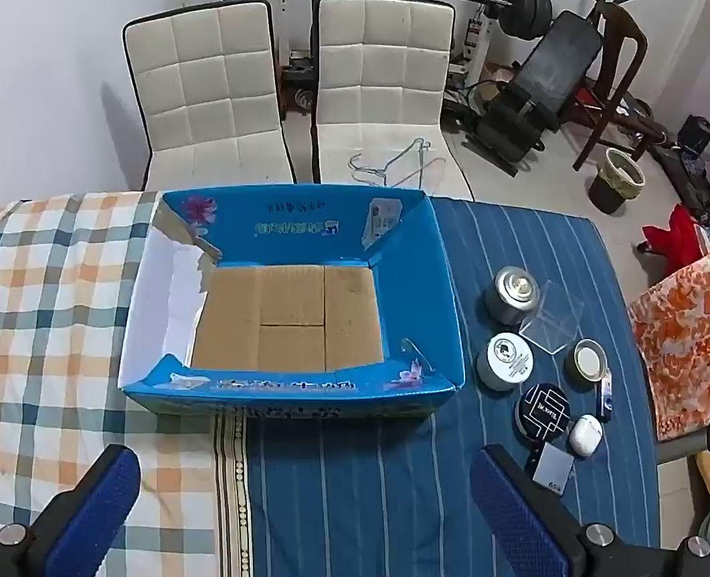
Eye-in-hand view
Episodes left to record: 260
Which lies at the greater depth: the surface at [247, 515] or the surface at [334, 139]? the surface at [334, 139]
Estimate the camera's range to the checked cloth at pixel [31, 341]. 439 mm
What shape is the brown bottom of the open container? Rectangular
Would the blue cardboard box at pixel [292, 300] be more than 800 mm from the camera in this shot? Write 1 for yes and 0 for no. 0
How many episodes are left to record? 260 episodes
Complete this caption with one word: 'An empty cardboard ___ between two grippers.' Box
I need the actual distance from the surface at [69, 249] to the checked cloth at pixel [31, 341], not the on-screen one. 159 mm
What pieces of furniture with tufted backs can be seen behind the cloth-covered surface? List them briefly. Two white chairs
